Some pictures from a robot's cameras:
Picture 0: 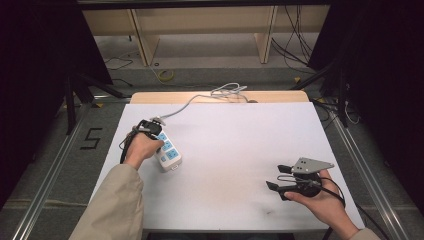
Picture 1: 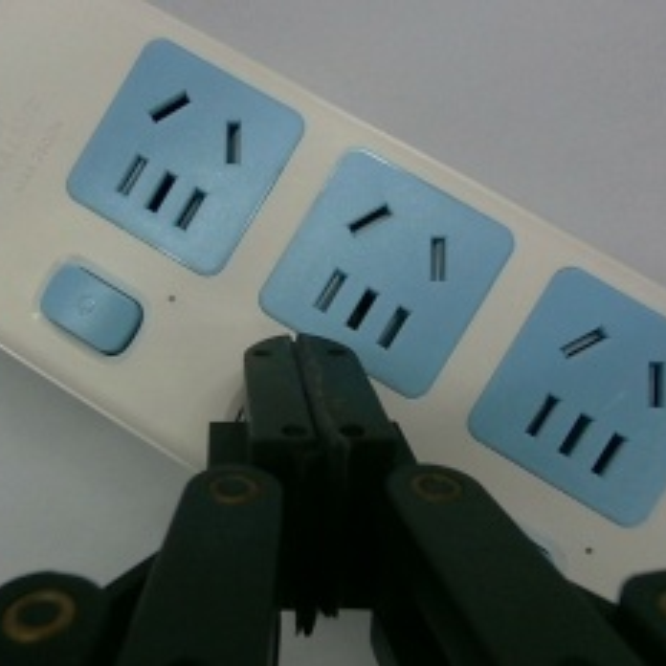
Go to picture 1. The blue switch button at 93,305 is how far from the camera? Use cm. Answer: Maybe 11.3 cm.
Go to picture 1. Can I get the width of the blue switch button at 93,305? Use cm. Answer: Best guess: 1.0 cm.
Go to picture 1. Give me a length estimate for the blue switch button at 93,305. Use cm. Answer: That's around 1.9 cm.
